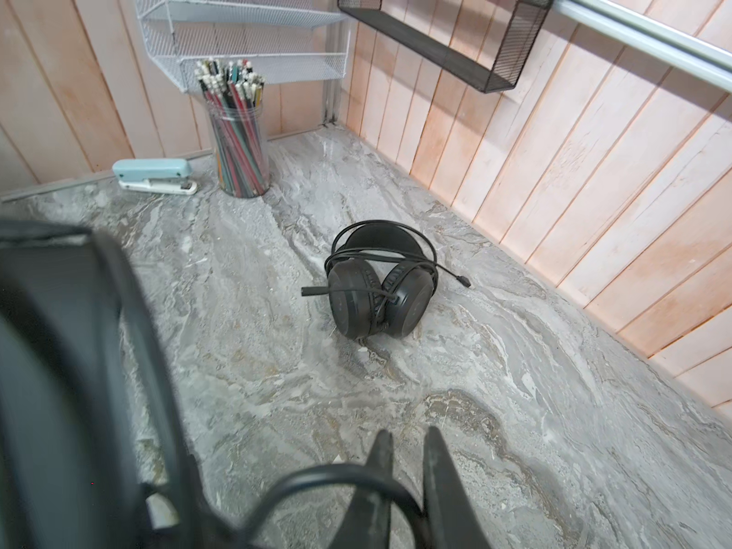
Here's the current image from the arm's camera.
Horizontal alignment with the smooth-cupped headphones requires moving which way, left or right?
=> Left, I think.
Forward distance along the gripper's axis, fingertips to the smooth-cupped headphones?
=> About 10.0 inches.
